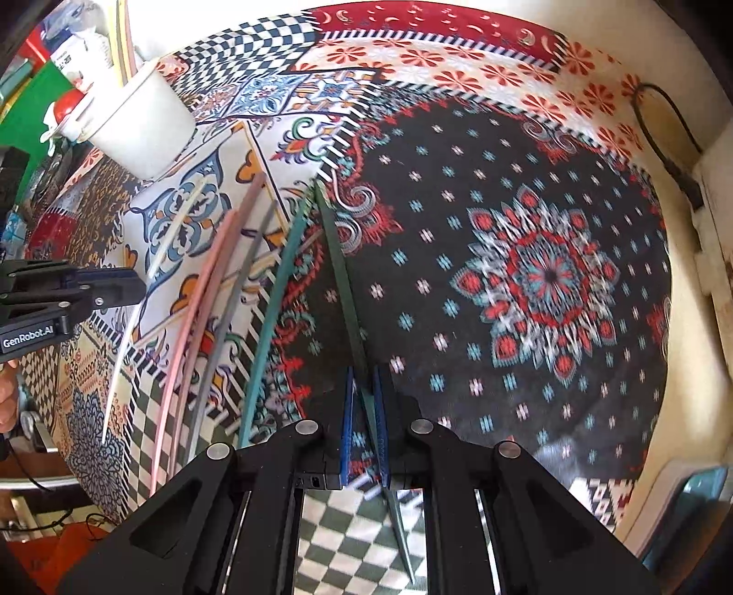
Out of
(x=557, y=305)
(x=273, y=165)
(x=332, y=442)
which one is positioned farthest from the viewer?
(x=273, y=165)

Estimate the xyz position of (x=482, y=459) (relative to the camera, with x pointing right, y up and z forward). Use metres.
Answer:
(0.034, -0.043, 0.063)

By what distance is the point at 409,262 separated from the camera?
138mm

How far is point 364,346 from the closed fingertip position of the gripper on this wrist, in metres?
0.02

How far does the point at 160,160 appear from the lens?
18.6cm

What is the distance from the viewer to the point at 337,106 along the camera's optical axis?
6.82 inches

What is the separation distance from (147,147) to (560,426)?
0.35 m

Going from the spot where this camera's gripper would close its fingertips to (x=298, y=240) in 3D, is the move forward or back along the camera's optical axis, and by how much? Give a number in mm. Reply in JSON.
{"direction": "forward", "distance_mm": 22}

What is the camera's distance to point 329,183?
15.7 cm

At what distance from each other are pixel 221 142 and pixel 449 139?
0.18 meters

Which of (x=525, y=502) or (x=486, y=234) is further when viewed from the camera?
(x=486, y=234)

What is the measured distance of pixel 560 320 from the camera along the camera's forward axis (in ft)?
0.39

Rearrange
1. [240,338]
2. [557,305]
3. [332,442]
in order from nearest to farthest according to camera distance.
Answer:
[332,442]
[557,305]
[240,338]

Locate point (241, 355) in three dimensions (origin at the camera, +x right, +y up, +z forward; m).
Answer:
(-0.063, -0.029, 0.142)

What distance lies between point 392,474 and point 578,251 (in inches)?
5.94

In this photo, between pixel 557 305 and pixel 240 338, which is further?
pixel 240 338

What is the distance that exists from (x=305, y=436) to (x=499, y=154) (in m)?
0.18

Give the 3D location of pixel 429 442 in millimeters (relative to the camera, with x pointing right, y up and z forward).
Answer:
(19, -38, 68)

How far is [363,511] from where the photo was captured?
0.11m

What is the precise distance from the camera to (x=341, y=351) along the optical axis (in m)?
0.13

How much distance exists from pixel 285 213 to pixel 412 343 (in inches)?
4.05

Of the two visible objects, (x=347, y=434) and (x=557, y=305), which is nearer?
(x=347, y=434)

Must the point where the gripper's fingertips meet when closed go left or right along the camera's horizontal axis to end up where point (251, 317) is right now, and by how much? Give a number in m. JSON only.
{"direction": "left", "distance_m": 0.059}

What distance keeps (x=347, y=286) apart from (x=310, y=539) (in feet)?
0.46

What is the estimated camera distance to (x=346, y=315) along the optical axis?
0.451 ft

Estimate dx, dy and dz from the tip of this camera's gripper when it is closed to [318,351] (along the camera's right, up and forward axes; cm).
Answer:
(-2.0, 1.3, 0.7)

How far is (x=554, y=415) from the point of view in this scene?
0.11 metres
